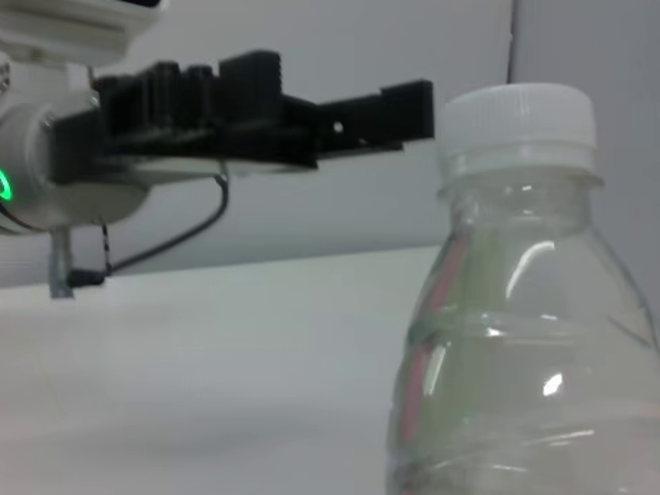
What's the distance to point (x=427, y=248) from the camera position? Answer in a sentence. The image puts point (x=427, y=248) at a depth of 879 mm.
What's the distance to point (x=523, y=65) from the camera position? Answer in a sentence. The image puts point (x=523, y=65) at a depth of 842 mm.
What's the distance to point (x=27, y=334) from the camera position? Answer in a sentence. The image puts point (x=27, y=334) at a depth of 673 mm.
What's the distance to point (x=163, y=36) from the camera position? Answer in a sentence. The image puts point (x=163, y=36) at a depth of 762 mm.
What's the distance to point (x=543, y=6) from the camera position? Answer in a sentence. The image puts point (x=543, y=6) at a depth of 797 mm.
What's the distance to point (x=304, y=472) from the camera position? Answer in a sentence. The image puts point (x=304, y=472) at a depth of 498 mm.
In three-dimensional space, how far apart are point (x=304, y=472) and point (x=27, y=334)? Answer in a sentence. The distance of point (x=304, y=472) from point (x=27, y=334) is about 286 mm.
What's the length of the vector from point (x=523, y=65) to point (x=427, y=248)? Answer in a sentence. As the crow flies, point (x=523, y=65) to point (x=427, y=248) is 203 mm.
